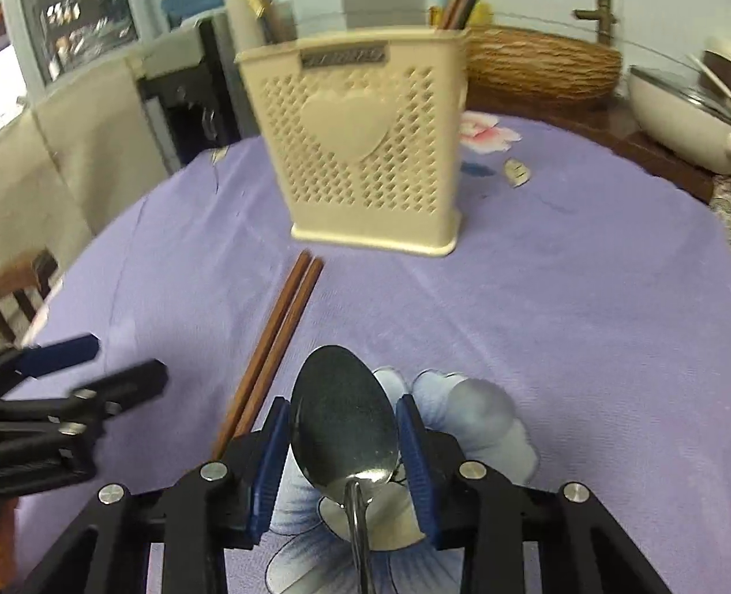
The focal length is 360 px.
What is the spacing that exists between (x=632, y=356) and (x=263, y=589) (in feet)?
0.770

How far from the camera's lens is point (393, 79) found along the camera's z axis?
0.167m

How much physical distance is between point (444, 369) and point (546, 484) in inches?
3.28

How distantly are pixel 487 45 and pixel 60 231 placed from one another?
1.095 metres

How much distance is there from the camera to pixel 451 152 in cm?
19.6

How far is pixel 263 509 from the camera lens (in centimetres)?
6.8

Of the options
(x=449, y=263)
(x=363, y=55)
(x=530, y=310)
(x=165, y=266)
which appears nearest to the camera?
(x=363, y=55)

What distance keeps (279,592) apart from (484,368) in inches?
6.04

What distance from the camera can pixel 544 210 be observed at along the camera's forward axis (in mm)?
280

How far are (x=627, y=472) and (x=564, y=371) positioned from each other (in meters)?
0.069

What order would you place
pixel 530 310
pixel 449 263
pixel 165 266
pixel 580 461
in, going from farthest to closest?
1. pixel 165 266
2. pixel 449 263
3. pixel 530 310
4. pixel 580 461

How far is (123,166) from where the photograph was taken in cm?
77.9

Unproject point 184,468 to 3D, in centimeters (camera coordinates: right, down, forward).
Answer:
(-9.6, 9.1, 15.6)

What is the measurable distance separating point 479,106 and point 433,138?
445 millimetres

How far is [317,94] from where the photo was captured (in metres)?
0.186

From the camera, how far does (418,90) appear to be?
0.552ft

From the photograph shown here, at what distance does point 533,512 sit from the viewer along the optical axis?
62mm

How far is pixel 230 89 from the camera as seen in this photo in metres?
0.648

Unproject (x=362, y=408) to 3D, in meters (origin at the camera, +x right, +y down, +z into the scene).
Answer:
(-0.001, 0.038, 0.118)

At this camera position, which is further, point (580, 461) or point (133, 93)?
point (133, 93)

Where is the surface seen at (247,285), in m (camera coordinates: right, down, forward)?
(-0.087, -0.009, 0.251)

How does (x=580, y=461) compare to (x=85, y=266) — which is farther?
(x=85, y=266)

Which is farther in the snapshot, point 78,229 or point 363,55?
point 78,229
